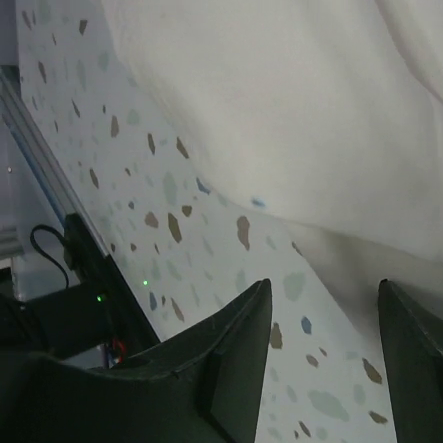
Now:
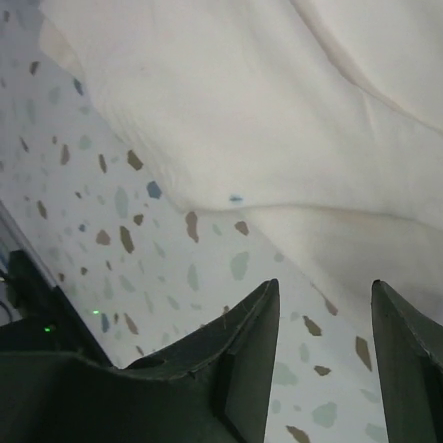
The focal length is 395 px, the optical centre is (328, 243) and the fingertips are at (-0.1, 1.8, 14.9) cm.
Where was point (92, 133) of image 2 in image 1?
[141, 109]
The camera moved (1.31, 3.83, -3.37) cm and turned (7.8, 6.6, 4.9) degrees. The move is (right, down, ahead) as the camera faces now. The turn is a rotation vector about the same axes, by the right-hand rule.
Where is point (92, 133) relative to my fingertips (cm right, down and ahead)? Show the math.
Same point in image 1: (141, 109)
Lens distortion: small
Without the rotation = (141, 109) rotated by (-7.8, -6.6, -4.9) degrees = (81, 179)
Parallax in y = 179 - 133 = 46 px
Pixels from centre = 179 - 243 = -64 px
Depth = (focal length · move down - pixels from centre · move ahead) / parallax = (395 · 3.83 - (-64) · (-3.37)) / 46 = (1512.85 - 215.68) / 46 = 1297.17 / 46 = 28.2 cm
Right of the camera ≈ -17.0 cm
Down from the camera ≈ -8.0 cm
Offset = (right, down, depth) - fingertips = (-17.0, -8.0, 28.2) - (-0.1, 1.8, 14.9) = (-16.9, -9.8, 13.3) cm
If I closed now, would that point be between the fingertips? no
